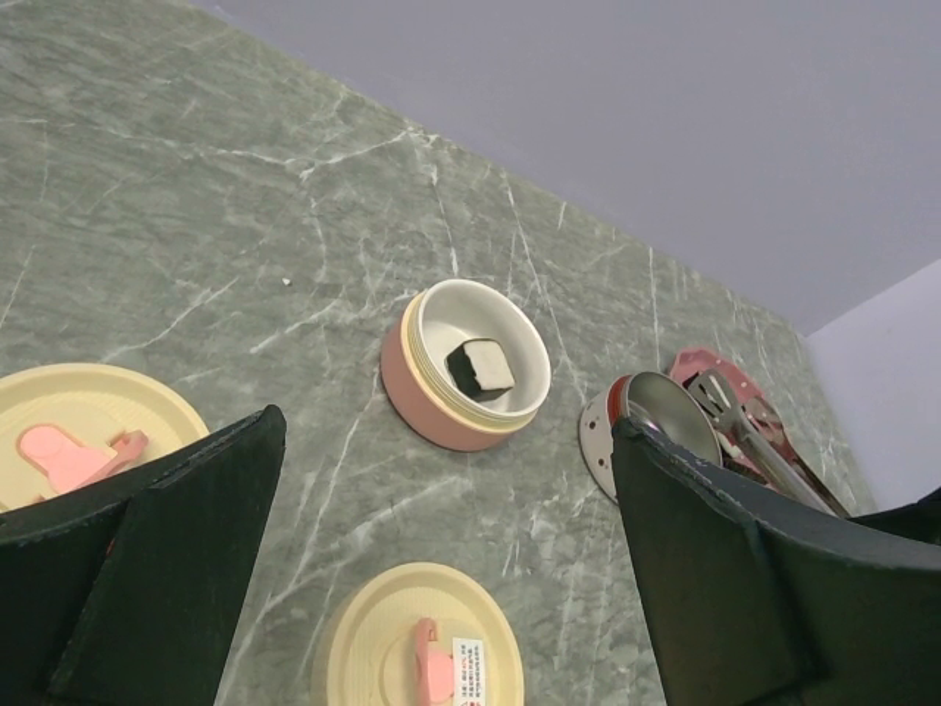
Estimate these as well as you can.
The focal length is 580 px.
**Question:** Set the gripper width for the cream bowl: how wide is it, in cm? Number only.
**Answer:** 10.9

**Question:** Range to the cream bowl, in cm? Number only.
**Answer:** 36.2

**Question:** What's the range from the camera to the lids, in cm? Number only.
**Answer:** 29.8

